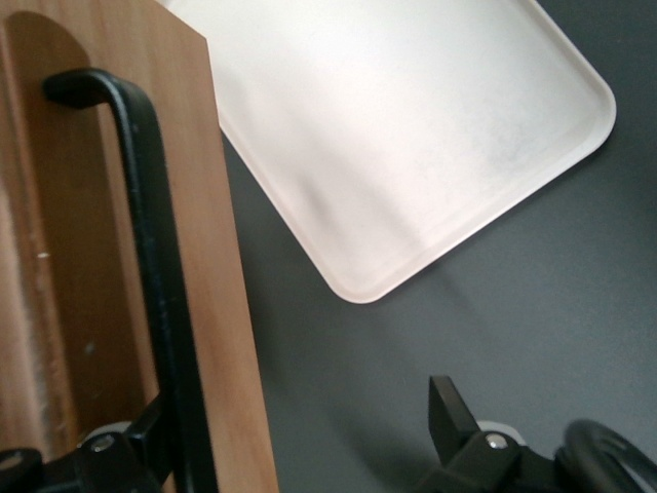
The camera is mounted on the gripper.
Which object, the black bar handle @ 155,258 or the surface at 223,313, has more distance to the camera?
The surface at 223,313.
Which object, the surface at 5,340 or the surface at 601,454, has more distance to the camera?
The surface at 5,340.
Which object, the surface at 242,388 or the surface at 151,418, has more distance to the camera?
The surface at 242,388.
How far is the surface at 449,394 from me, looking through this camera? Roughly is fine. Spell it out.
Twelve centimetres.
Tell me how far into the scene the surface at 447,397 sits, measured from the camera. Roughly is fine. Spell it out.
Twelve centimetres.
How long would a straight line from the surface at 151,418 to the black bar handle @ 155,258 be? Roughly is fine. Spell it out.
Five centimetres.
